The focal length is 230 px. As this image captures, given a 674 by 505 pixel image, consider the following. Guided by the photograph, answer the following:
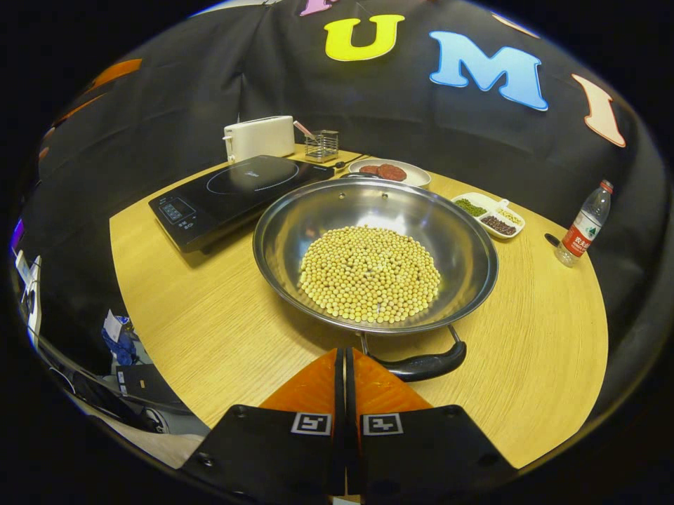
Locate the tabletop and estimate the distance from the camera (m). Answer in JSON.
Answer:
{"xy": [225, 330], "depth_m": 0.199}

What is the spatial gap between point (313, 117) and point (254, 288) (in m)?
0.797

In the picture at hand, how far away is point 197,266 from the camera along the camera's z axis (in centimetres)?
26.8

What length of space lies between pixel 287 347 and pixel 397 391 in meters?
0.132

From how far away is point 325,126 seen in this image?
0.735m

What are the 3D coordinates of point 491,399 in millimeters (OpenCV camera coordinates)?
(150, 164, 136)

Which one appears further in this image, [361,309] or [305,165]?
[305,165]

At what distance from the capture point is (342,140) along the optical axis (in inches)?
29.31

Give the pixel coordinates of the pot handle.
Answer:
[420,365]

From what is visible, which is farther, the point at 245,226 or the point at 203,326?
the point at 245,226

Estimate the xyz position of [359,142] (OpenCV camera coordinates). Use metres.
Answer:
(0.075, -0.448, 0.716)

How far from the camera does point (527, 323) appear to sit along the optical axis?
0.202 m

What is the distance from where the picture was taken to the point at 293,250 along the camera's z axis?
272 millimetres

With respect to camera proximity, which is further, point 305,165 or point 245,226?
point 305,165

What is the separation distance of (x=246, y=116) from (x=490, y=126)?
3.255 feet

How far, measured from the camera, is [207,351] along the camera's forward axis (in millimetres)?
176

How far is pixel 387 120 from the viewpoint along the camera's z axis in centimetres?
60.7

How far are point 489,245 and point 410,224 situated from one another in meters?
0.124

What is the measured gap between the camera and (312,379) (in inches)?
4.03
